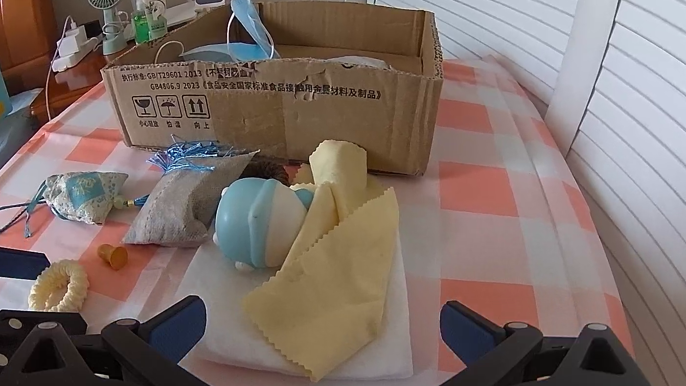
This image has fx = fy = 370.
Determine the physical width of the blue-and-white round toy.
Roughly 0.041 m.
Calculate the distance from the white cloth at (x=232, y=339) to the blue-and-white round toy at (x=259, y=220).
My estimate is 0.055 m.
